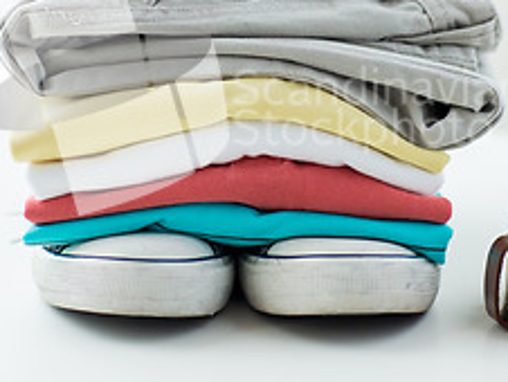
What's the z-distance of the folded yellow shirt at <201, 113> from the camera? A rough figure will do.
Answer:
1172 millimeters.
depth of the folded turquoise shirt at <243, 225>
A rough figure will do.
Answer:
1177 millimeters.
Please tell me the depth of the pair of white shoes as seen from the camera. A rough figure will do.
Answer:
1179 millimeters.
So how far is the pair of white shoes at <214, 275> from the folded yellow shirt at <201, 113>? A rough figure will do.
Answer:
86 millimeters.
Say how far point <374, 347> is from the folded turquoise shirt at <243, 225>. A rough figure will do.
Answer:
93 millimeters.
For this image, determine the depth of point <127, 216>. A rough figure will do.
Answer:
1182 millimeters.
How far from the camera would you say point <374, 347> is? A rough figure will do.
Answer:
1160 millimeters.
